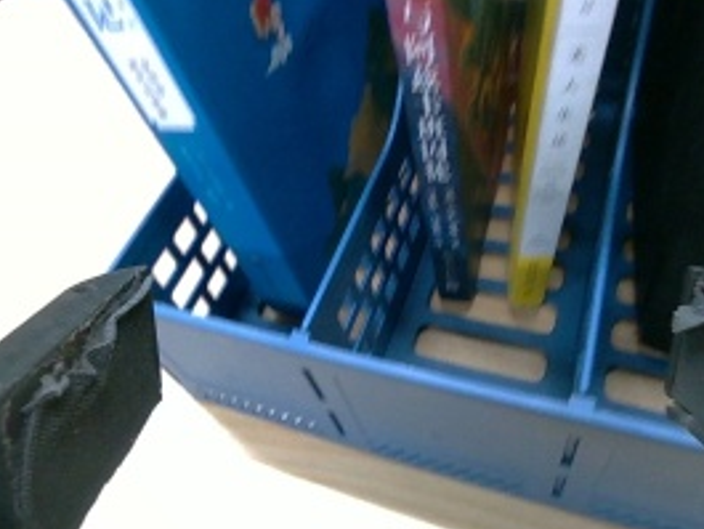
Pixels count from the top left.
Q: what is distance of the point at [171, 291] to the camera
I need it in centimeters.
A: 24.6 centimeters
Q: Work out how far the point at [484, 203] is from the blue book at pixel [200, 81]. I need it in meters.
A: 0.145 meters
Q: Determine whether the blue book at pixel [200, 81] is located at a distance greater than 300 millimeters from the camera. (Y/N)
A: N
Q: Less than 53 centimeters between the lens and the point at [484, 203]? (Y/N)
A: Y
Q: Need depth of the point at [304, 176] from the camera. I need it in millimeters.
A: 240 millimeters
